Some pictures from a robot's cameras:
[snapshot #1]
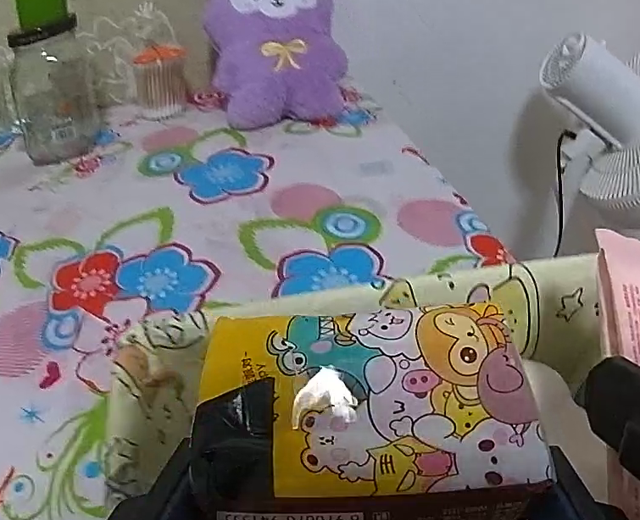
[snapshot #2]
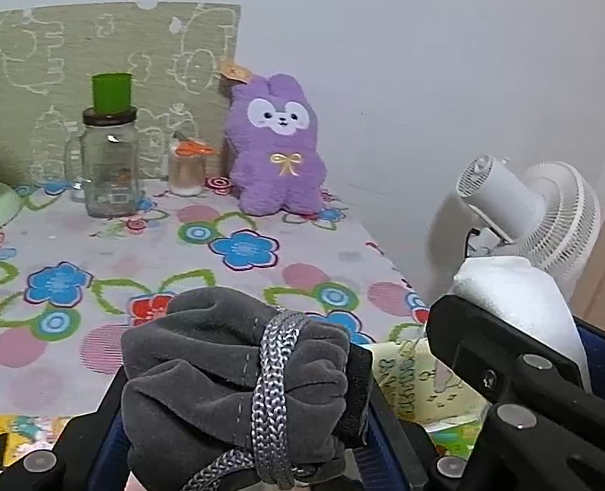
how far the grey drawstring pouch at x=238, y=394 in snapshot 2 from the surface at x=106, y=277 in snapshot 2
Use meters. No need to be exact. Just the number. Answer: 0.40
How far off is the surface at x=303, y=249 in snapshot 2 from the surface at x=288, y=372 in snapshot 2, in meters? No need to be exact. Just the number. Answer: 0.46
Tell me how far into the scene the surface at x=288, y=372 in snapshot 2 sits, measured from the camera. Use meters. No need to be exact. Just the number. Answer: 0.09
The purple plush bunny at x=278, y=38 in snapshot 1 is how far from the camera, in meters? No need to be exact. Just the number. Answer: 0.48
